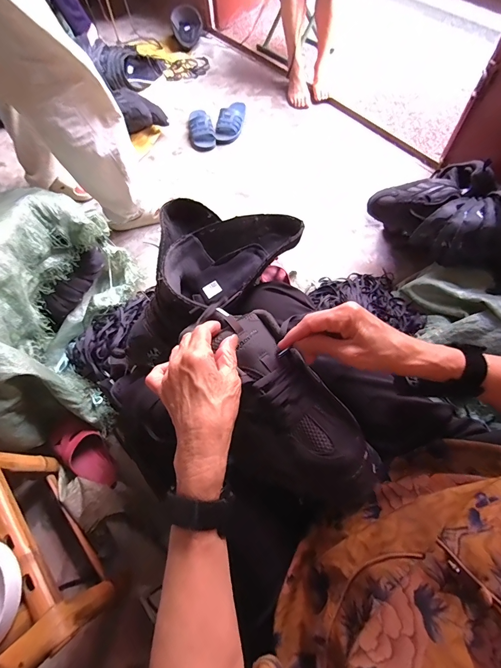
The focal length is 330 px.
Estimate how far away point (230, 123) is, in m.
1.29
